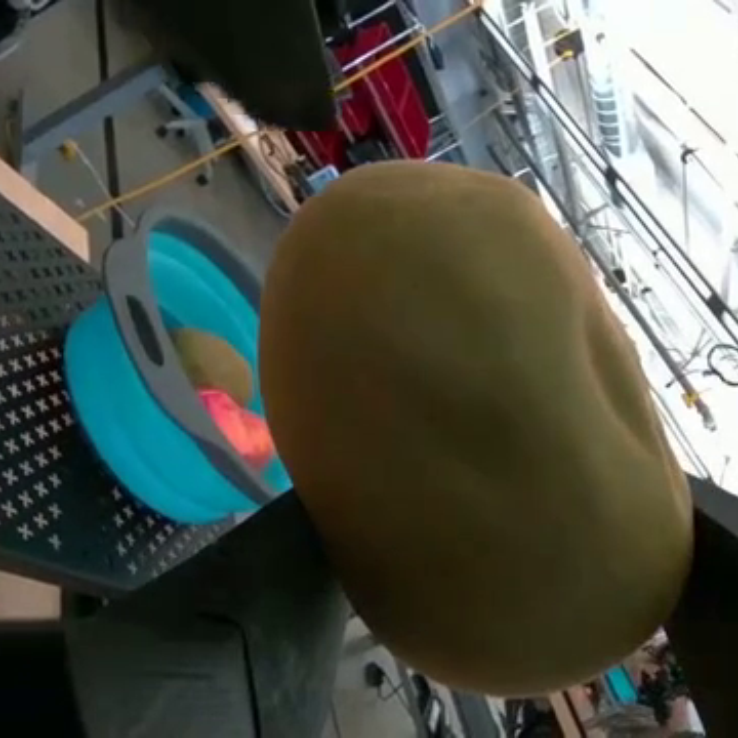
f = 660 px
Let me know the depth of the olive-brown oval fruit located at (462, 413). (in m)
0.075

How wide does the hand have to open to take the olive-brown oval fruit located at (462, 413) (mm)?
45

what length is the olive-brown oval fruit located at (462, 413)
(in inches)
2.7

